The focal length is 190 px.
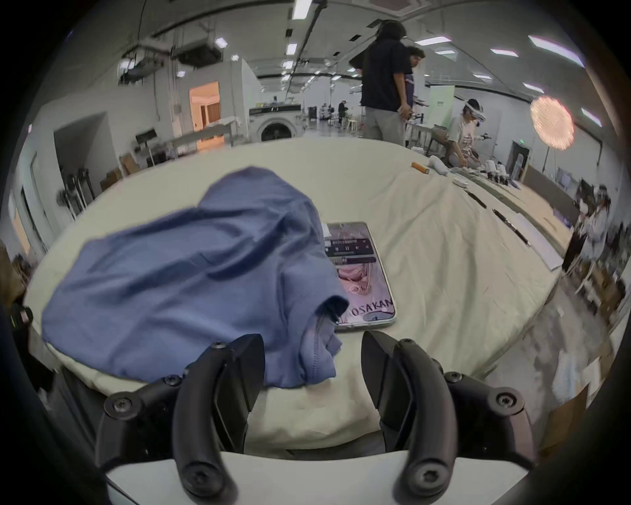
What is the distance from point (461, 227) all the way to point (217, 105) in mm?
7558

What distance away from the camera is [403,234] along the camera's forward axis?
0.249 metres

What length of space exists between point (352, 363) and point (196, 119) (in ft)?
25.621

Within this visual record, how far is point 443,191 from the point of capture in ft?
1.265

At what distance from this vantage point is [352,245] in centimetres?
22.6

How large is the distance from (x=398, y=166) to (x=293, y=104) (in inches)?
71.19

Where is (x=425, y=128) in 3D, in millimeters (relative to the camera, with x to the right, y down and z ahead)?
(2853, -3233, 3589)

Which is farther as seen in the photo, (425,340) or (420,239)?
(420,239)

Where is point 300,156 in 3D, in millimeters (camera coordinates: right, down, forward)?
(-51, -323, 573)

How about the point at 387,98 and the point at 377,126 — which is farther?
the point at 377,126

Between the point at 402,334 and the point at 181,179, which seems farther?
the point at 181,179

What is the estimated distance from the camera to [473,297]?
0.163 meters

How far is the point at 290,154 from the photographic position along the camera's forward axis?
0.612 metres

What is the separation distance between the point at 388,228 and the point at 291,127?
82.22 inches

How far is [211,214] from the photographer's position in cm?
27.1

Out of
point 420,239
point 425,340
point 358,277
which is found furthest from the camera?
point 420,239

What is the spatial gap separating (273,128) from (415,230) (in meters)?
2.149

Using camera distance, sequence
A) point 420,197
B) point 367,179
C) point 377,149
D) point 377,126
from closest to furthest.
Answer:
point 420,197, point 367,179, point 377,149, point 377,126

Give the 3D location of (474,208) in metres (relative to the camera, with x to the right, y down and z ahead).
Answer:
(0.376, -0.106, 0.331)

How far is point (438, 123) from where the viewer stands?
345.5 centimetres

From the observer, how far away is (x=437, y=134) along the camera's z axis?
1.509m

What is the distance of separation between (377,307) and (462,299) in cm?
10.9

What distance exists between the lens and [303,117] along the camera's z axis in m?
1.738
